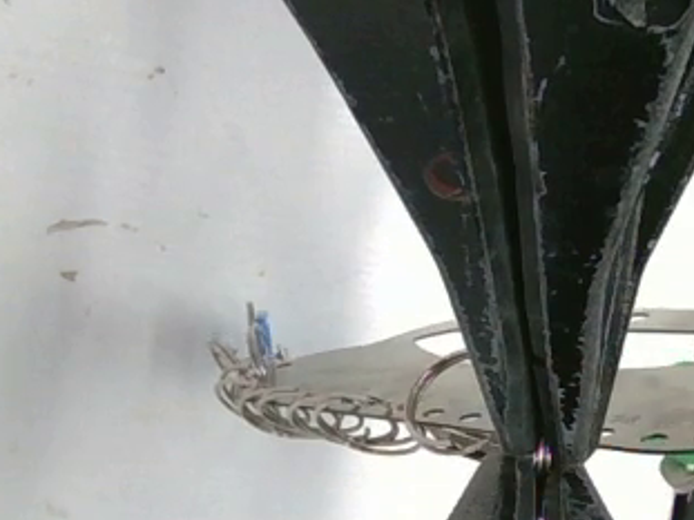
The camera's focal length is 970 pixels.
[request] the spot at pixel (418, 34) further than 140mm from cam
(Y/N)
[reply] N
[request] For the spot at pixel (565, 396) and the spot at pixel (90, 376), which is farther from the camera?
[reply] The spot at pixel (90, 376)
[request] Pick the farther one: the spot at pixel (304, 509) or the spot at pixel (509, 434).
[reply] The spot at pixel (304, 509)
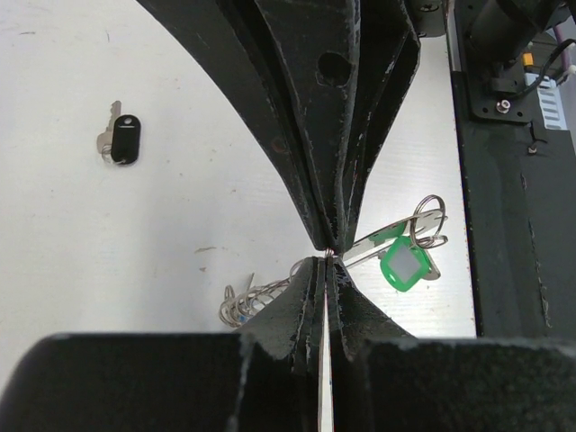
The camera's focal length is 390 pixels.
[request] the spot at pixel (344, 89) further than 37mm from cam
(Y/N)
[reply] Y
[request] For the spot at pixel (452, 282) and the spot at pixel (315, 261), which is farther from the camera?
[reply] The spot at pixel (452, 282)
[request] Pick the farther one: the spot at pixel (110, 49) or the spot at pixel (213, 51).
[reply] The spot at pixel (110, 49)
